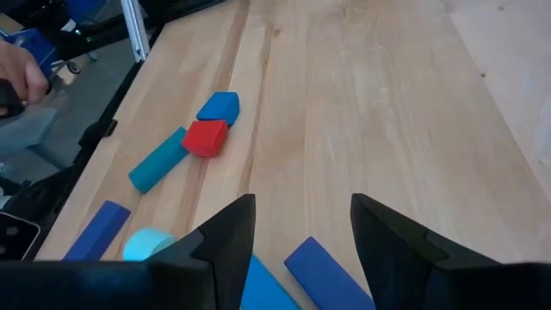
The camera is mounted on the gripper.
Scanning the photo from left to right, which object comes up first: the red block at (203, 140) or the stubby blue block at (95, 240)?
the stubby blue block
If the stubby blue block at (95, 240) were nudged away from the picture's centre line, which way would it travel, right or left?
left
